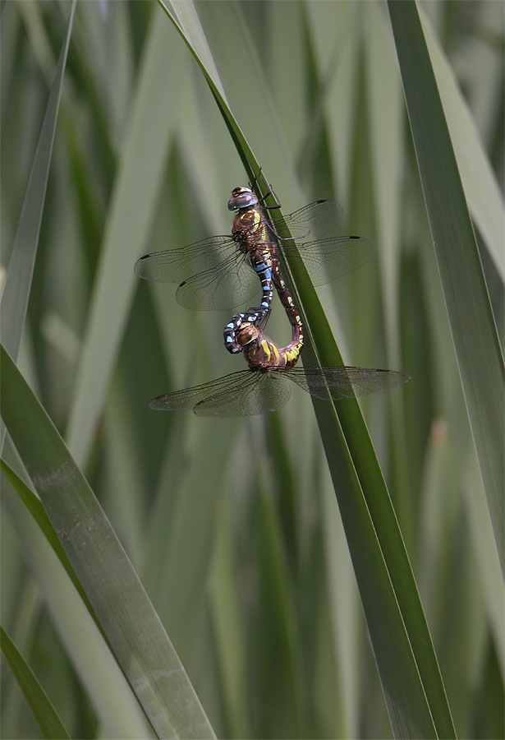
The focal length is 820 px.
Estimate the camera's range to the point at <449, 617>.
Depth: 14.7 inches.
Estimate how far from the lens the upper dragonfly at <256, 250> is.
Estimated at 10.7 inches.
Distance from the point at <11, 578> to the mating dragonfly pair at <245, 330>?
My estimate is 6.6 inches.
What depth does the camera see the mating dragonfly pair at <245, 330> at?
Maybe 10.0 inches.
From this vantage point, how far off is the point at <319, 589>?
It's roughly 13.7 inches from the lens.
Any idea how far the point at <173, 267> is from the upper dragonfly at <256, 250>?
Looks like 1.2 inches.
Does the point at <173, 267> appear closer to the camera than the point at <11, 578> in this picture? (yes/no)
Yes.
In the actual world, the point at <449, 617> is how far from the point at <319, 589>?
About 2.7 inches, straight-line.
